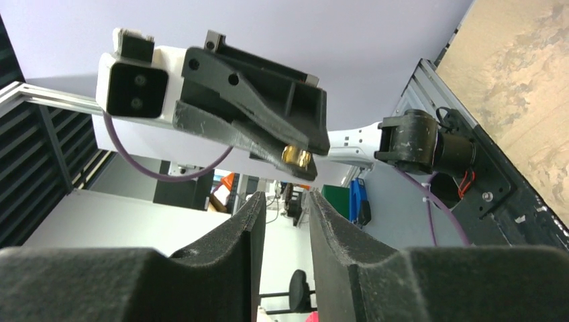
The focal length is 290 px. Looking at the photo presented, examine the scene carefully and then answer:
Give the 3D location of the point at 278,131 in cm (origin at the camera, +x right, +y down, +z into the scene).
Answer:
(-0.6, -1.9, 16.1)

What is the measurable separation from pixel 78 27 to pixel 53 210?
124.81 inches

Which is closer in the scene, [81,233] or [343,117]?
[343,117]

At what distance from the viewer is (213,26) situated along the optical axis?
612 millimetres

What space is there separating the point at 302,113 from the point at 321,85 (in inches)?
21.12

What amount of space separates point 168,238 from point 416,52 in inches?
117.87

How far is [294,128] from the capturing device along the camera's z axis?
0.154 metres

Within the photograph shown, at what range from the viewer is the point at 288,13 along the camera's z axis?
1.938 ft

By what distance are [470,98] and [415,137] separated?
0.175 metres

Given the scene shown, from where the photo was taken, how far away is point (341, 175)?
99.7 centimetres

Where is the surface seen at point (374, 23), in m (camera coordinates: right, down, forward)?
(0.176, -0.296, 0.601)

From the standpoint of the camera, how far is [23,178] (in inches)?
99.08

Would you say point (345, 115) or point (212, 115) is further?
point (345, 115)

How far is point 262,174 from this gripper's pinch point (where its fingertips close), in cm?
87.2

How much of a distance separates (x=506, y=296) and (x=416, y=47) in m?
0.711

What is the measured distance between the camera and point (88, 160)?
10.871 feet

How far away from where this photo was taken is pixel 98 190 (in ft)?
10.445

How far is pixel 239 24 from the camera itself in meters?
0.608

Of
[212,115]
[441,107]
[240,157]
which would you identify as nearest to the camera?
[212,115]

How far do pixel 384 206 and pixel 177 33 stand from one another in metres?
0.611

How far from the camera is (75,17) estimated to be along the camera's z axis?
0.602 meters

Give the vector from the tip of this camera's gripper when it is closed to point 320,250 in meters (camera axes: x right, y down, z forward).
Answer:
(0.011, 0.011, -0.059)

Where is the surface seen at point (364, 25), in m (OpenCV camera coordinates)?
(0.156, -0.293, 0.606)

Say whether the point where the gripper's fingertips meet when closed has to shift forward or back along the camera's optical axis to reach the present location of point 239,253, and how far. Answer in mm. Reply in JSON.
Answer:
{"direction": "back", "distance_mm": 76}

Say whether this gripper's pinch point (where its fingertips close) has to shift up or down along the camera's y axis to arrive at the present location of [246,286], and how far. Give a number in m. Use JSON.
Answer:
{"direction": "down", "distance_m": 0.018}

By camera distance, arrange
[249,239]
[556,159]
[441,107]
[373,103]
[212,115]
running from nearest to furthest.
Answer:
[249,239], [212,115], [556,159], [441,107], [373,103]

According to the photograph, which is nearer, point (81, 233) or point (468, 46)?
point (468, 46)
